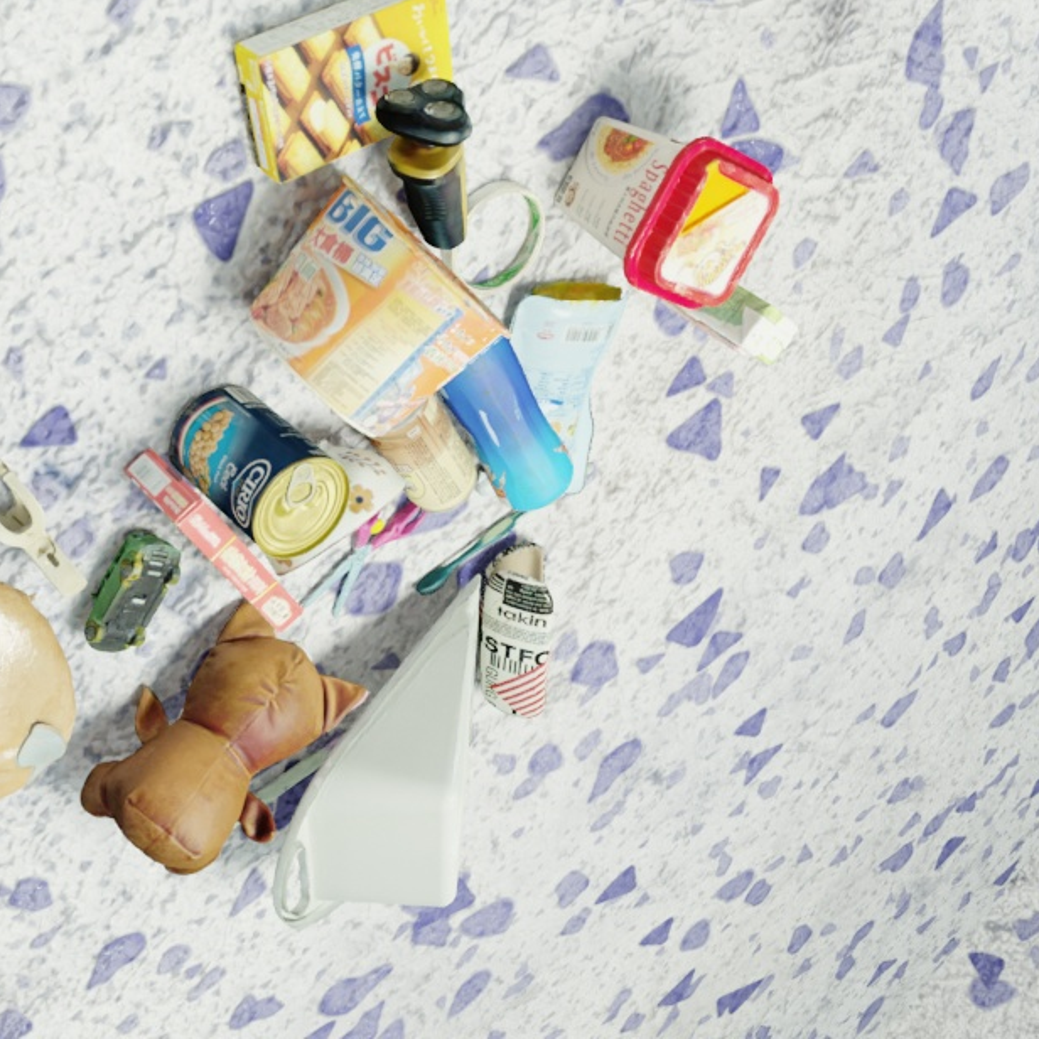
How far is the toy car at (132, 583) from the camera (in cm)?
106.6
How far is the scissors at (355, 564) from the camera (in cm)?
121.3
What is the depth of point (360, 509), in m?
1.066
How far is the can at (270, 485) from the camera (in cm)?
102.8
